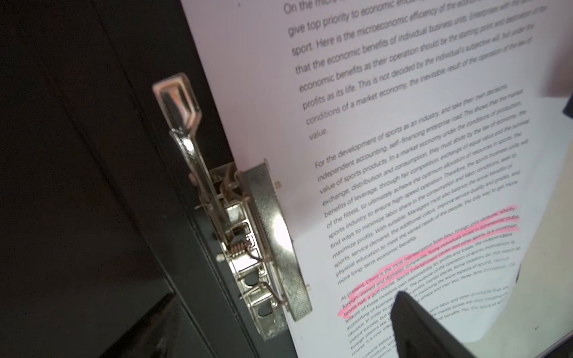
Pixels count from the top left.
which is nearer, the spot at (x=552, y=7) or the spot at (x=234, y=50)
spot at (x=234, y=50)

which is nearer, the spot at (x=82, y=76) or the spot at (x=187, y=242)
spot at (x=82, y=76)

which is nearer, the spot at (x=553, y=69) or the spot at (x=277, y=84)
spot at (x=277, y=84)

Let me know the depth of the metal spine clip seen at (x=268, y=240). I need it in centimeters. Leave out the unit.
8.9

I want to know how far the spot at (x=262, y=213) is from the camera. I need it in centimeters. Leave out the unit.
8.4

For the log: distance between the spot at (x=262, y=213) and the metal spine clip seen at (x=268, y=240) (centimeters)? Leave out the unit.
1.1

distance the spot at (x=187, y=242) and the spot at (x=82, y=76)
I need it in centimeters. Leave out the unit.
6.7

